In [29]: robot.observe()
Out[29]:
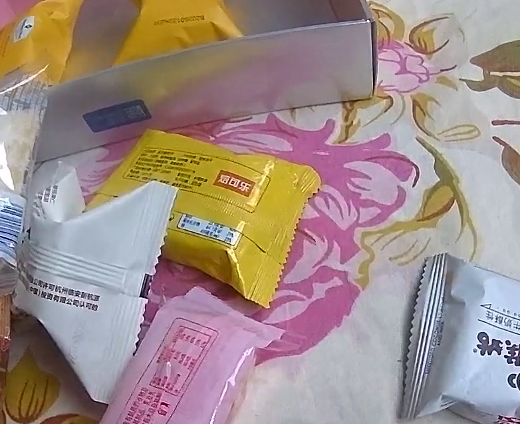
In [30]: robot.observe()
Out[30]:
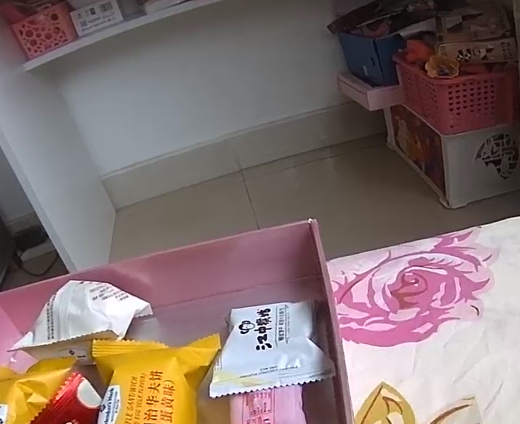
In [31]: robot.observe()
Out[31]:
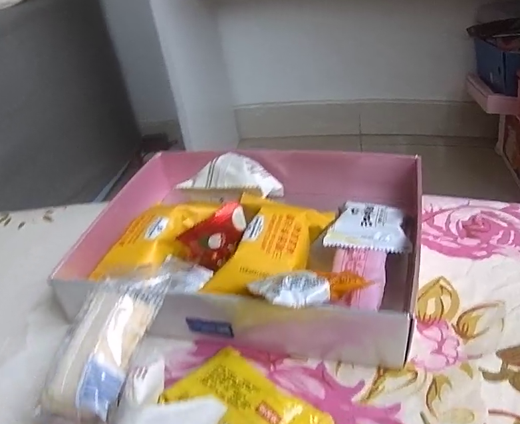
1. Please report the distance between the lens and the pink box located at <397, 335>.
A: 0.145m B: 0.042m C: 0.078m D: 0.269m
D
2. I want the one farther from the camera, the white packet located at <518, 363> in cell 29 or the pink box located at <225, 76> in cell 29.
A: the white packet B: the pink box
B
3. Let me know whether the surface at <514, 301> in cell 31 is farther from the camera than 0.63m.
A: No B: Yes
A
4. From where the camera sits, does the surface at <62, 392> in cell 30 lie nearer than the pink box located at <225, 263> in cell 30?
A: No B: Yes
B
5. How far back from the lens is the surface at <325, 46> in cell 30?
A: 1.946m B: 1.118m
B
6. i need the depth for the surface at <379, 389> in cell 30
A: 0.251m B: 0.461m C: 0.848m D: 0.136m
A
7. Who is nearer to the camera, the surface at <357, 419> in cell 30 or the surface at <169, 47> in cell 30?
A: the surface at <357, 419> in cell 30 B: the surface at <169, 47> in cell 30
A
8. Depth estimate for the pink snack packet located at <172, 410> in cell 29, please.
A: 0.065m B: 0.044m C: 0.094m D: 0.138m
D
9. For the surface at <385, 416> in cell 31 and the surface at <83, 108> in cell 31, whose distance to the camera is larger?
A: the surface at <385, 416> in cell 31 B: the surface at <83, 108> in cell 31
B
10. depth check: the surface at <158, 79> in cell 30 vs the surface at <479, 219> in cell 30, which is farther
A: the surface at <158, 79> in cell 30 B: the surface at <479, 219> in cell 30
A
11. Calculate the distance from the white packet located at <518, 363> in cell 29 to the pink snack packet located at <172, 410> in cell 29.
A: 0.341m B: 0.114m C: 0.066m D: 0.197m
B
